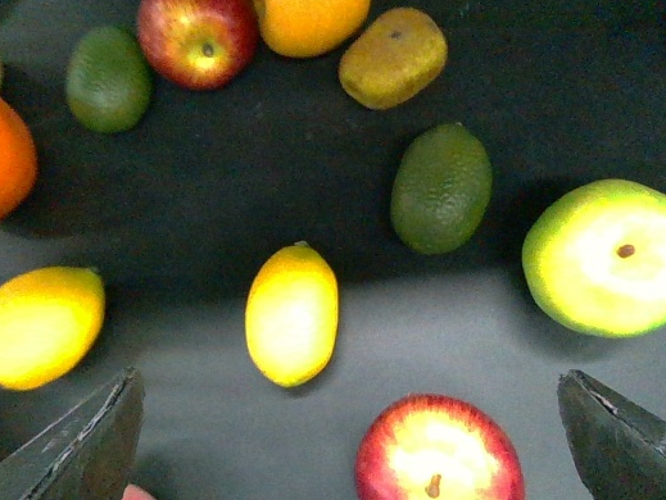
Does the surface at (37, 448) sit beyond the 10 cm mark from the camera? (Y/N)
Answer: N
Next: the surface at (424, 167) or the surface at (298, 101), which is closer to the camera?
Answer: The surface at (424, 167)
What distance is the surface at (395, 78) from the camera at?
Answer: 32.9 cm
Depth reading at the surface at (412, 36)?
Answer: 32.8 cm
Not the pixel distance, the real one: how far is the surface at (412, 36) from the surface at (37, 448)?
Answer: 31.8 cm
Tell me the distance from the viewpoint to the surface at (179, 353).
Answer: 32.3 cm
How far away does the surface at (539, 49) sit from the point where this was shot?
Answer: 35.7 cm
